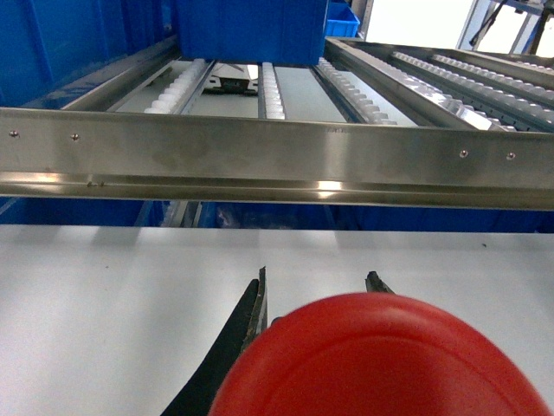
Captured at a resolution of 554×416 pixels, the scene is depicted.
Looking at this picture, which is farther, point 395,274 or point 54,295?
point 395,274

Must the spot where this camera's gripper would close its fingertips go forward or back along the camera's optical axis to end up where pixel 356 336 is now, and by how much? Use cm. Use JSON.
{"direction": "back", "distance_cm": 3.7}

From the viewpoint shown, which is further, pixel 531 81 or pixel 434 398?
pixel 531 81

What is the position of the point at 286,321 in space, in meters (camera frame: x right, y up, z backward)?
(0.000, -0.021, -0.069)

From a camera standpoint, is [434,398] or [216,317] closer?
[434,398]

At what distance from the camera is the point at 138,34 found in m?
0.713

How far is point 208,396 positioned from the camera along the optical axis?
61 mm

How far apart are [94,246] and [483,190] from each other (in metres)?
0.492

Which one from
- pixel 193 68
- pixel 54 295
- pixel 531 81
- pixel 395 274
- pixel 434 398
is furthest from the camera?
pixel 531 81

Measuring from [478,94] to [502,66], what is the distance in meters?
0.500

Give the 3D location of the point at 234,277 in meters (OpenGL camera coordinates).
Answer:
(-0.064, -0.074, -0.427)

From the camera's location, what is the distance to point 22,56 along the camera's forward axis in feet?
1.297

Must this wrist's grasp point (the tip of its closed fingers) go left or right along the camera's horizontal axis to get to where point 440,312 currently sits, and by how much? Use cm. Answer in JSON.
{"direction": "right", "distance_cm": 2.4}

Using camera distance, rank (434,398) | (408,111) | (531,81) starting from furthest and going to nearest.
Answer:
(531,81) > (408,111) > (434,398)

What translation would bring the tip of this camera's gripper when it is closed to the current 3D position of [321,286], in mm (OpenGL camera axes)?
(34, -62, -329)

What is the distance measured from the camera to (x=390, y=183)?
40.2cm

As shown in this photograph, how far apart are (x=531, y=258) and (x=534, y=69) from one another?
0.805 m

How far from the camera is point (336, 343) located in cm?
6.2

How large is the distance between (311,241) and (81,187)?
28.8cm

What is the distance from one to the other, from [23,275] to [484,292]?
0.563 meters

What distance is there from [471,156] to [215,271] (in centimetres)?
32.7

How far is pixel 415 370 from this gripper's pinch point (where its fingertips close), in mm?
36

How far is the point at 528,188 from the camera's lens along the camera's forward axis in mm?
422

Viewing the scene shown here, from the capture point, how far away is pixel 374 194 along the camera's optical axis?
413mm

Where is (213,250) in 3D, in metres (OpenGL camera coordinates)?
(-0.096, -0.043, -0.459)

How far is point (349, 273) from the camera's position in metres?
0.448

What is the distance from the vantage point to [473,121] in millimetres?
439
